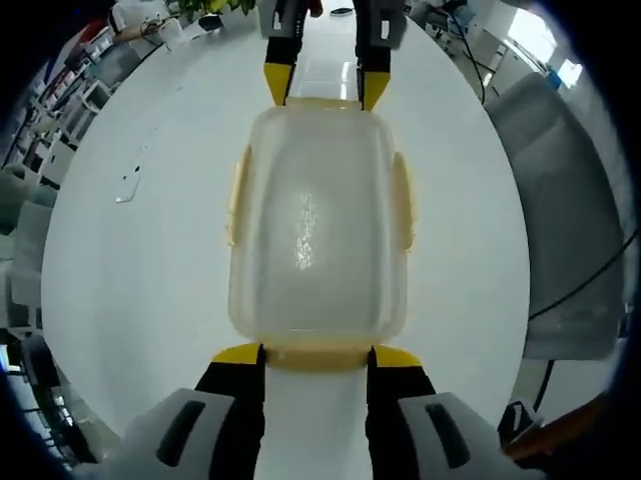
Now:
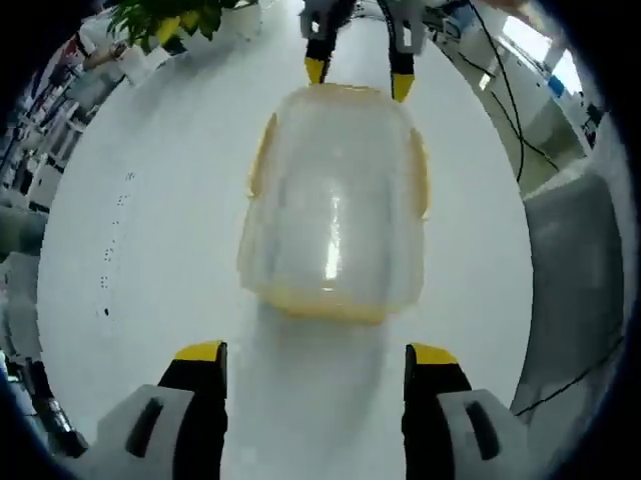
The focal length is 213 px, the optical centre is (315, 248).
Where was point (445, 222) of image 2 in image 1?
[409, 94]
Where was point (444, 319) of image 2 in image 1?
[420, 138]
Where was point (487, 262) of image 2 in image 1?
[450, 120]
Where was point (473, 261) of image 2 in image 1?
[437, 115]
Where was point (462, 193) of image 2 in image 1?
[422, 86]
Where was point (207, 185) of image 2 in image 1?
[247, 80]
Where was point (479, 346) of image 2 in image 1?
[463, 169]
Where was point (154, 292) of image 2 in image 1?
[194, 135]
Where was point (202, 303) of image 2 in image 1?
[236, 128]
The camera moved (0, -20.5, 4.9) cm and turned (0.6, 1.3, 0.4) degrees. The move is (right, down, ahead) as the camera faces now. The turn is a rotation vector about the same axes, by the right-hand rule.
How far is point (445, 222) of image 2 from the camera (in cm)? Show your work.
Match in image 1: (409, 94)
Lens distortion: too large to triangulate
Depth: about 19.1 cm
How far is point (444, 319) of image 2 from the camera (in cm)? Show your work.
Match in image 1: (420, 138)
Lens distortion: too large to triangulate
Depth: about 17.1 cm
